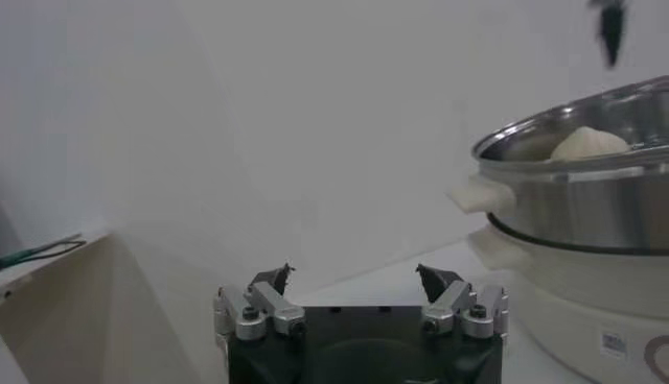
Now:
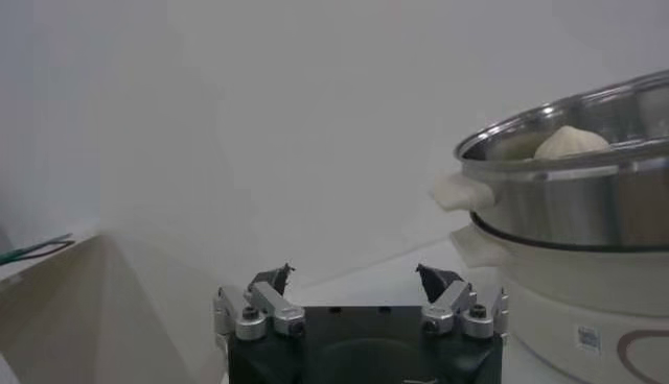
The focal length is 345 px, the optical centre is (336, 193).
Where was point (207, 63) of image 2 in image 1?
[218, 63]
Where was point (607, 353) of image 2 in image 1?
[634, 358]
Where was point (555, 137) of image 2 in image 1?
[573, 137]
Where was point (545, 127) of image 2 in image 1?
[562, 128]
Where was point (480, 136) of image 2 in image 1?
[496, 136]
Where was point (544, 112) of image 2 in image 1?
[562, 112]
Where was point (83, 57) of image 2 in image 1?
[94, 58]
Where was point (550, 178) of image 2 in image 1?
[571, 180]
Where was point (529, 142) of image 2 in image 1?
[546, 142]
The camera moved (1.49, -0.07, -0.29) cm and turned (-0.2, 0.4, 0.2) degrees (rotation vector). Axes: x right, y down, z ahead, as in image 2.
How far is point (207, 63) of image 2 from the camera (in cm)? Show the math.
Same point in image 1: (218, 63)
Lens distortion: small
With the camera's turn undone = (218, 63) rotated by (0.2, -0.4, -0.2) degrees = (215, 62)
Shift in x = 215 - 207 = 8 px, too small to triangulate
Estimated depth ≈ 59.6 cm
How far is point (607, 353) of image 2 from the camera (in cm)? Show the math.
Same point in image 1: (634, 358)
Lens distortion: small
With the camera's turn undone = (634, 358) rotated by (0.2, -0.4, -0.2) degrees = (630, 355)
Shift in x = 630 - 607 = 23 px
Pixels from centre = 630 - 336 = 294 px
Depth = (focal length * move right - pixels from centre * move ahead) / shift = (345 * 1.49 - 294 * (-0.29)) / 23 = (514.05 - (-85.26)) / 23 = 599.31 / 23 = 26.1 cm
